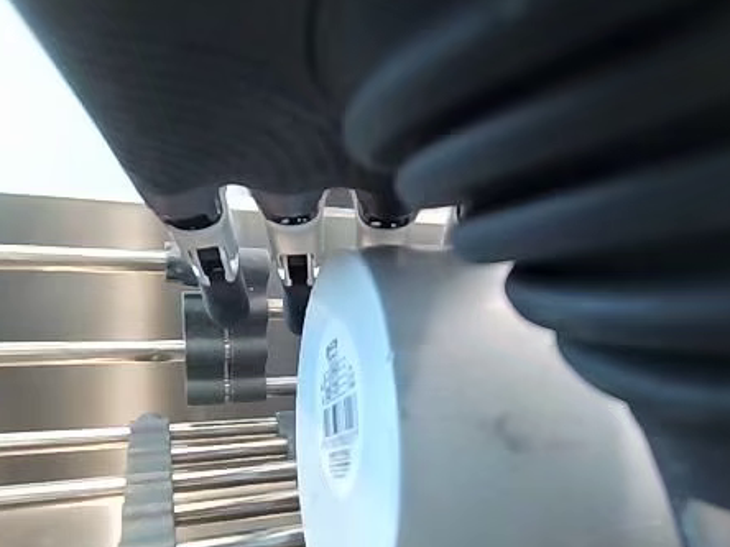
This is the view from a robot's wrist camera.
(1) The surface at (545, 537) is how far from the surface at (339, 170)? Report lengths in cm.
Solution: Around 6.8 cm.
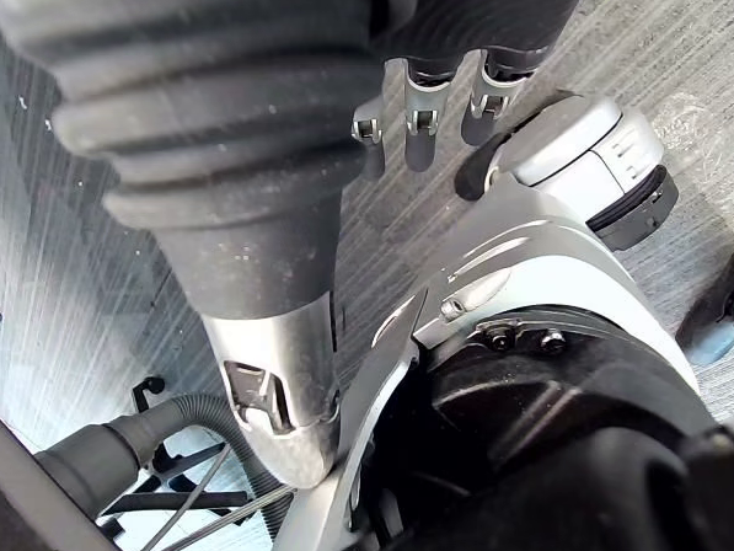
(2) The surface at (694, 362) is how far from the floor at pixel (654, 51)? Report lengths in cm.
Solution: Around 42.8 cm.
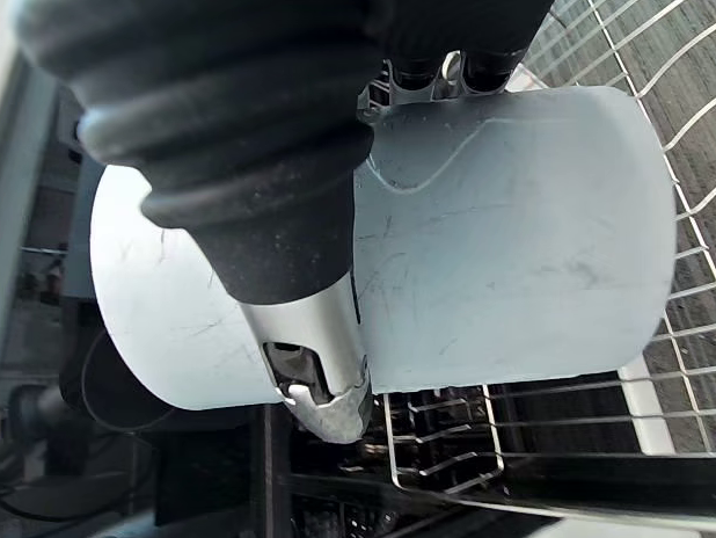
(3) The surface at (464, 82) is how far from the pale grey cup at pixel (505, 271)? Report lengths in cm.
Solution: Around 5.7 cm.
